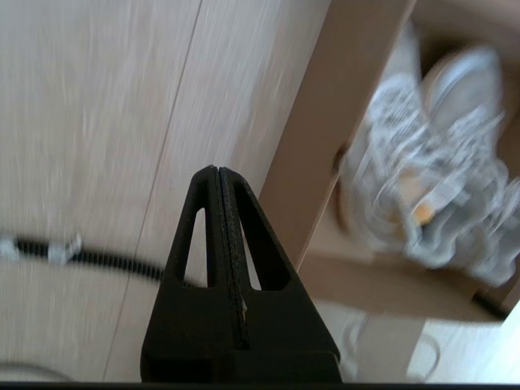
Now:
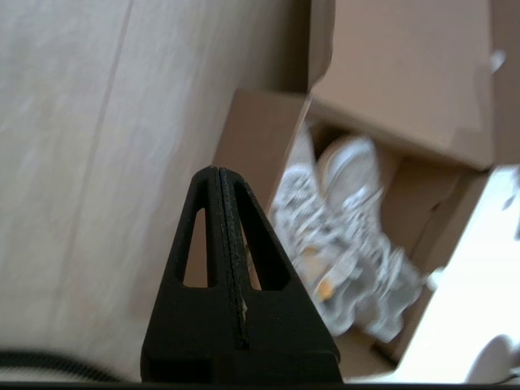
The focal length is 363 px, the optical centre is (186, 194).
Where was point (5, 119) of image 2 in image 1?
[107, 28]
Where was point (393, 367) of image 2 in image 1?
[499, 318]
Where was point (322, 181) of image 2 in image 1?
[427, 99]
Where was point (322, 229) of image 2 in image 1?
[423, 150]
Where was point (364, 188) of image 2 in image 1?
[480, 109]
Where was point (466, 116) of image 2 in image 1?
out of view
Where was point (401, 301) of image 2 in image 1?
[516, 241]
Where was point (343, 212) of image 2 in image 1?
[450, 137]
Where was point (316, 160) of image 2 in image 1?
[423, 75]
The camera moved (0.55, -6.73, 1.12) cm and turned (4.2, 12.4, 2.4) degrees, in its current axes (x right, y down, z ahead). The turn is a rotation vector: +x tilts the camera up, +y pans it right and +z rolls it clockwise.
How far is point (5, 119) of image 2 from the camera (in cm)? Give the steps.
Same point in image 1: (107, 28)
Lens distortion: small
Without the rotation = (107, 28) rotated by (-4.2, -12.4, -2.4) degrees = (16, 53)
Disparity in y = 53 - 119 = -66 px
Pixels from centre = 53 - 194 = -141 px
Depth = (focal length * move down - pixels from centre * move ahead) / disparity = (363 * (-6.73) - (-141) * 1.12) / (-66) = (-2442.99 - (-157.92)) / (-66) = -2285.07 / (-66) = 34.6 cm
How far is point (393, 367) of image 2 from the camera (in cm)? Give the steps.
Same point in image 1: (499, 318)
Lens distortion: small
Without the rotation = (499, 318) rotated by (-4.2, -12.4, -2.4) degrees = (392, 318)
Disparity in y = 318 - 367 = -49 px
Pixels from centre = 318 - 194 = 124 px
Depth = (focal length * move down - pixels from centre * move ahead) / disparity = (363 * (-6.73) - 124 * 1.12) / (-49) = (-2442.99 - 138.88) / (-49) = -2581.87 / (-49) = 52.7 cm
